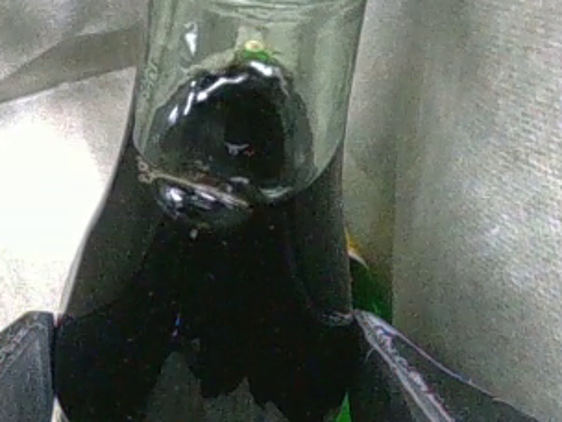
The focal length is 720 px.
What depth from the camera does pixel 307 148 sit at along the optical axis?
97mm

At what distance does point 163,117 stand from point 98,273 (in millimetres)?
36

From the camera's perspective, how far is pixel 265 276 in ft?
0.35

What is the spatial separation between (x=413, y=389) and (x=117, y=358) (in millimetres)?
48

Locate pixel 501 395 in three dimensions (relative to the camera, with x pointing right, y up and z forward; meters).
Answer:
(0.034, -0.029, 0.115)

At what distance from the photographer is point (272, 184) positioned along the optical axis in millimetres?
98

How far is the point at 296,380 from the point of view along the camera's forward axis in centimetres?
12.1

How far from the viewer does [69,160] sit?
30.5cm

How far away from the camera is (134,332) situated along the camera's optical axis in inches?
4.48

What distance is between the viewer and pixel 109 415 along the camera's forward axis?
124mm

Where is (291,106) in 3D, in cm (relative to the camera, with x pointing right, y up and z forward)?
(0.1, 1.3, 9.1)

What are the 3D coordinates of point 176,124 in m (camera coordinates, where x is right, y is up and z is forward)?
(-0.014, 0.011, 0.093)

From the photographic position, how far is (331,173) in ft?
0.35

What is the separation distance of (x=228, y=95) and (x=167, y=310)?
0.123 ft

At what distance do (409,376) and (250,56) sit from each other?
0.05 m

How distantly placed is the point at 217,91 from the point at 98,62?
0.736ft

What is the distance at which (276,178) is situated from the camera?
0.10 metres

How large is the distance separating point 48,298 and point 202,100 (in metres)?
0.22
